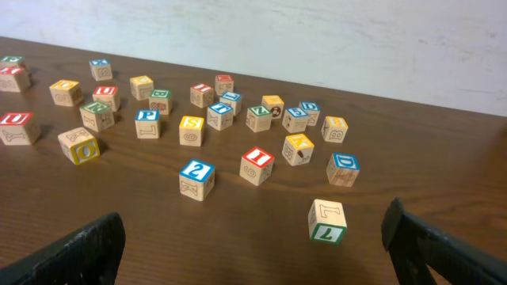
the yellow-faced cube at (298, 146) approach depth from fingertips (meters): 0.240
left/right shift for the block at (198, 172) (meters): 0.058 left
the yellow-faced cube at (298, 146) lateral side relative to the gripper: right
the block at (198, 172) forward distance from tips along the gripper's pointing direction (meters): 0.167
